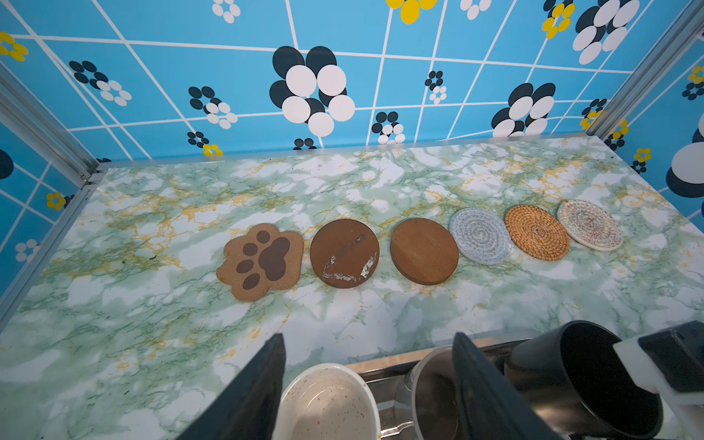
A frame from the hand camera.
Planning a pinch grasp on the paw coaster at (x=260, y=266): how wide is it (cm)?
12.6
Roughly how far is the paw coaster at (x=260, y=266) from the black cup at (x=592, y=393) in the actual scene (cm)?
41.8
